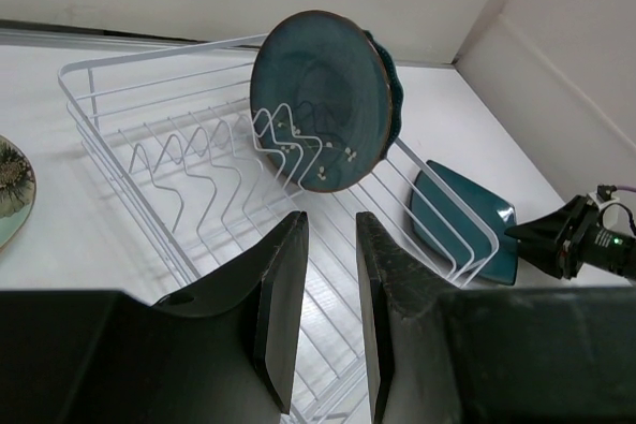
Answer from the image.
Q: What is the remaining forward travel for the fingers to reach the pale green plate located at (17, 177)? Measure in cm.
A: 16.7 cm
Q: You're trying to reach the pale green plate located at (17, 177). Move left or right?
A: left
